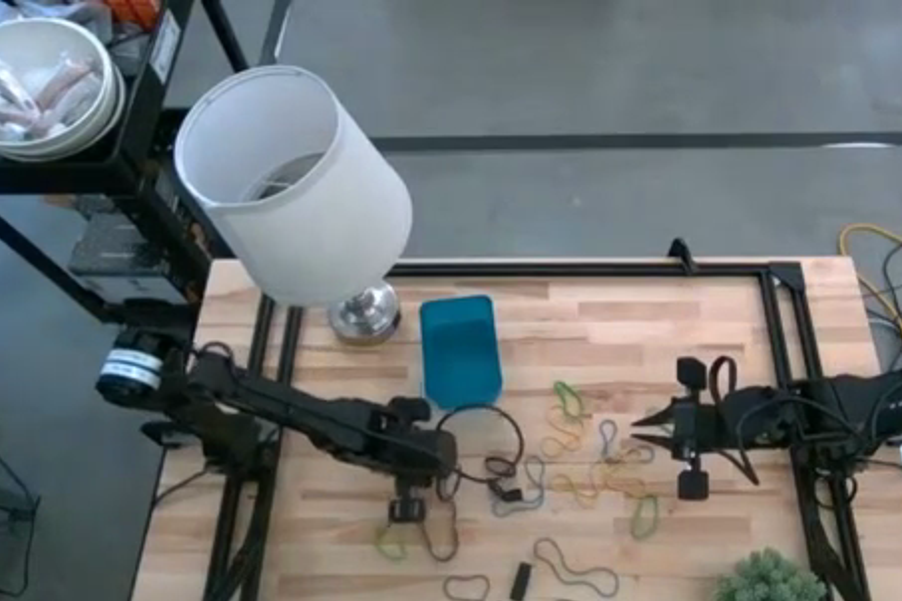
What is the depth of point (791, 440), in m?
0.77
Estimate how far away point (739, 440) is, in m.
0.79
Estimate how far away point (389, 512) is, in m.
0.92
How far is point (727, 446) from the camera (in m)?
0.81
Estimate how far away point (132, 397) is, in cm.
66.3
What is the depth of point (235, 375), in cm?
69.6
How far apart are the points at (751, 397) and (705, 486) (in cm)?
17.0
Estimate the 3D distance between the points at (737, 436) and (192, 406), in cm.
67.9
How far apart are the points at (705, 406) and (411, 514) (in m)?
0.44
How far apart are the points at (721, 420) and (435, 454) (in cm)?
36.5
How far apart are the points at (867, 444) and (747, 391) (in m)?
0.28
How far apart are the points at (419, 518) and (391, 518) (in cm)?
4.2
